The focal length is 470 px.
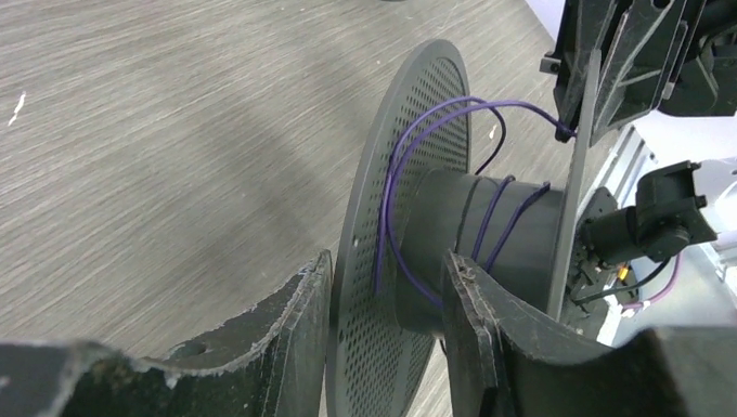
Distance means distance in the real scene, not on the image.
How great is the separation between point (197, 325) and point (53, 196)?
0.388 ft

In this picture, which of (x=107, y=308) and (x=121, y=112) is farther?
(x=121, y=112)

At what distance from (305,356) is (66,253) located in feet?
0.859

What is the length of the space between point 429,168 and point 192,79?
25.5 centimetres

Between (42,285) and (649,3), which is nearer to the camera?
(649,3)

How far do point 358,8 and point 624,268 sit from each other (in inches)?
18.51

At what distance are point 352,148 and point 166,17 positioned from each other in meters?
0.184

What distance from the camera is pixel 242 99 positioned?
1.289 ft

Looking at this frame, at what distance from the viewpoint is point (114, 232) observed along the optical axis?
1.020ft

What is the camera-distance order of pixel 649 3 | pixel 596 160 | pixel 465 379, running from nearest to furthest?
pixel 465 379, pixel 649 3, pixel 596 160

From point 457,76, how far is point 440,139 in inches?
1.30

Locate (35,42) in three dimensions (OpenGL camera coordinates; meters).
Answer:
(-0.222, 0.111, -0.325)

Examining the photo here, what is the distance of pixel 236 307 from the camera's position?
334 mm

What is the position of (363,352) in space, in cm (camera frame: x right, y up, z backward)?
(-0.1, -5.2, -17.1)

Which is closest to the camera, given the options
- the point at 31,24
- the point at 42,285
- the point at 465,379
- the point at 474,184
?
the point at 465,379

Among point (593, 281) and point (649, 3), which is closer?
point (649, 3)

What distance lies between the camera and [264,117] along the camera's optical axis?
0.398 m

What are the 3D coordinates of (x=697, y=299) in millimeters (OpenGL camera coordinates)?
(512, -142, -690)

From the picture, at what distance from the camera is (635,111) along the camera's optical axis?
253mm

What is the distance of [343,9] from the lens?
0.492 m

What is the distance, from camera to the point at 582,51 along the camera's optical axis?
0.227 meters

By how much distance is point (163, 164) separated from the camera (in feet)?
1.122

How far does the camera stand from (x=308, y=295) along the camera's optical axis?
10.4cm
